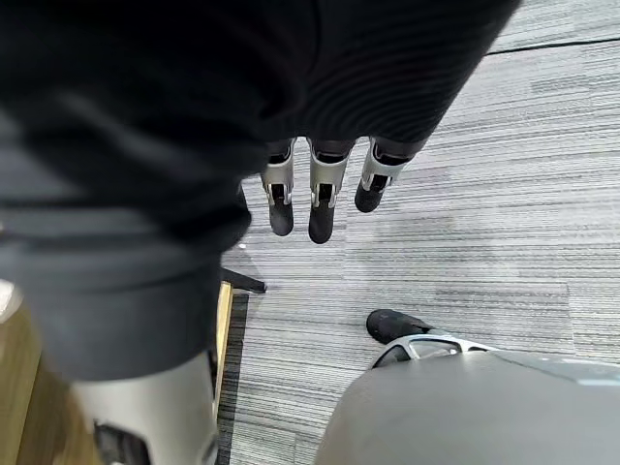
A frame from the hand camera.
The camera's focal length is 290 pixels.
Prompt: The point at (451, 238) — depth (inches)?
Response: Around 21.6 inches.

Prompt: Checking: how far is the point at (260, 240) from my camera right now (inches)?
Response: 27.6 inches, roughly.

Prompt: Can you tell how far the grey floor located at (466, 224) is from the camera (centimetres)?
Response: It's roughly 54.5 centimetres from the lens.

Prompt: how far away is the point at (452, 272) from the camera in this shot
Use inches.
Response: 21.0 inches from the camera.

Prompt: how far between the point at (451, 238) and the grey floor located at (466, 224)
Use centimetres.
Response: It comes to 3.8 centimetres.

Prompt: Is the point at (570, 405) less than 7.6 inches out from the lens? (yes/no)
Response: Yes

